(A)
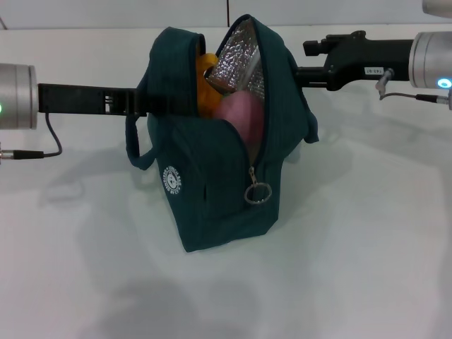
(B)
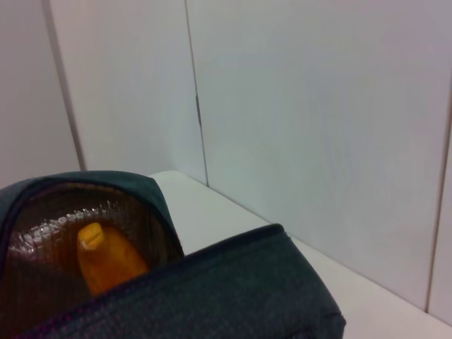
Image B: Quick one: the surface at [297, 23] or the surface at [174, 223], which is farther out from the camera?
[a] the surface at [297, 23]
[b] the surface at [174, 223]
b
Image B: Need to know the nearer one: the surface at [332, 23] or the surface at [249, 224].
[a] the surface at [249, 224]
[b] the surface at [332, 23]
b
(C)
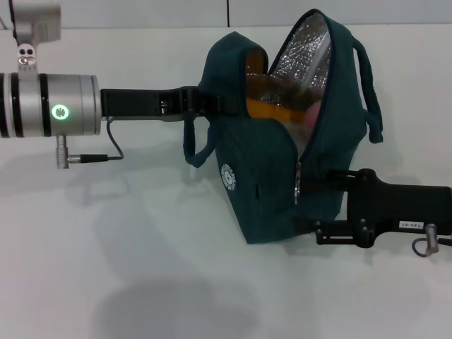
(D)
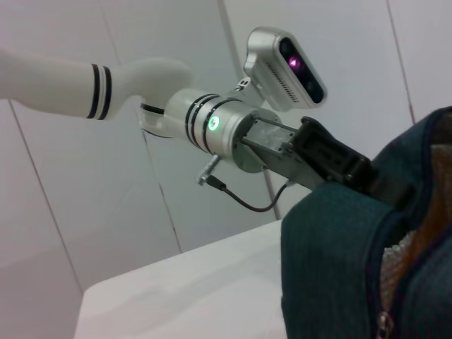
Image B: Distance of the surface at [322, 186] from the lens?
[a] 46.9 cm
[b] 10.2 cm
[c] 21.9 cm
a
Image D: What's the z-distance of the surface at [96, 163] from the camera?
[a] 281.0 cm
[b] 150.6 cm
b
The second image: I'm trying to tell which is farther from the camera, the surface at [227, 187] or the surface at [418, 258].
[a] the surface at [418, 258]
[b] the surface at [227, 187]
b
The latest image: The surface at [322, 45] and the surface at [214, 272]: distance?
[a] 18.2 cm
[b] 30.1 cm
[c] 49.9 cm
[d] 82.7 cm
c
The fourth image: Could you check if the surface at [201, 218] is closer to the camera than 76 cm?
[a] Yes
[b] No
b
